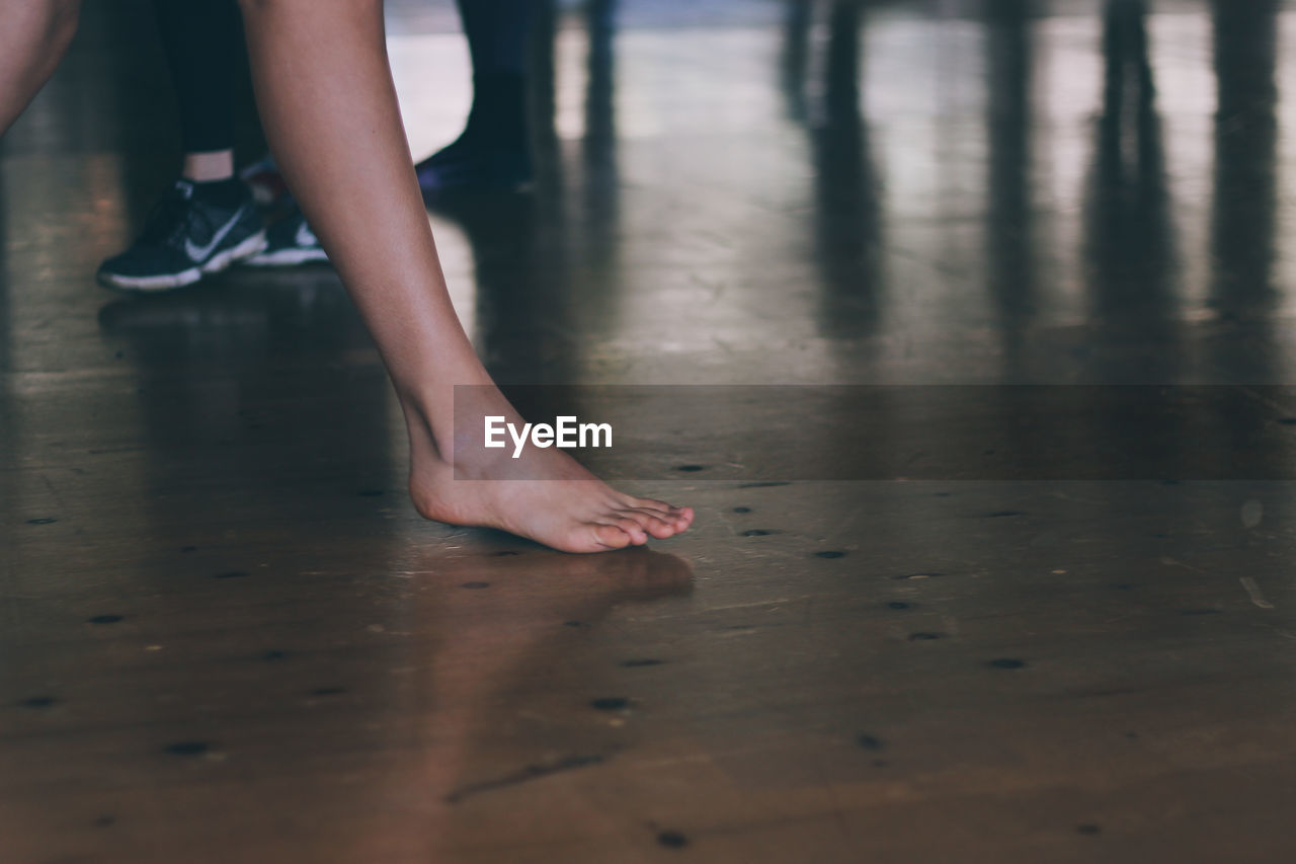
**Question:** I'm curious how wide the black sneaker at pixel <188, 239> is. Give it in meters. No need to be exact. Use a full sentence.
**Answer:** The estimated width of the black sneaker at pixel <188, 239> is 0.10 meters.

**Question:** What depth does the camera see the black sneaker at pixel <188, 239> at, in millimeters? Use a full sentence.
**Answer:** Seen from the camera, the black sneaker at pixel <188, 239> lies at a depth of 2773 millimeters.

